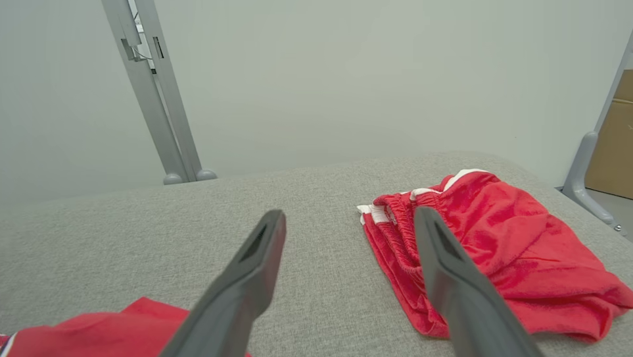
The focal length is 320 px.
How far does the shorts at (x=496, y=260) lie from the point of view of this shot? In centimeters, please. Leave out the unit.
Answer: 20.2
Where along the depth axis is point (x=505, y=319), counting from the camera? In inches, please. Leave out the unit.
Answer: 2.6
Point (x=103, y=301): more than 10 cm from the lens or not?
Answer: yes
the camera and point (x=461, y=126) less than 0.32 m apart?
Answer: no
